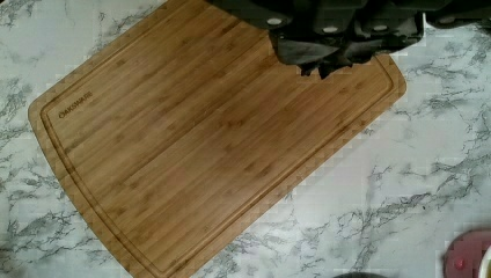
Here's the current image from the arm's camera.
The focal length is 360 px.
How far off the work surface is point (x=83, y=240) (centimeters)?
around 0 cm
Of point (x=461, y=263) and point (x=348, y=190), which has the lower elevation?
point (x=348, y=190)
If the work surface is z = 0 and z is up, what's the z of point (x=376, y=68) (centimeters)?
around 2 cm
